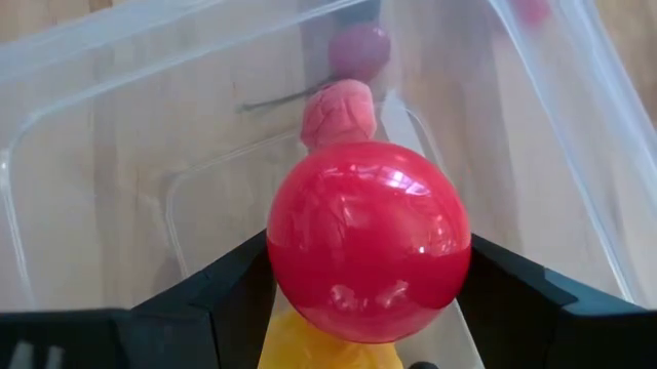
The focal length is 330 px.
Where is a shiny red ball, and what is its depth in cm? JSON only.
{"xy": [366, 239], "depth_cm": 7.1}
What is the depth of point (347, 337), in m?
0.08
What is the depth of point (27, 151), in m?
0.15
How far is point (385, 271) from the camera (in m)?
0.07
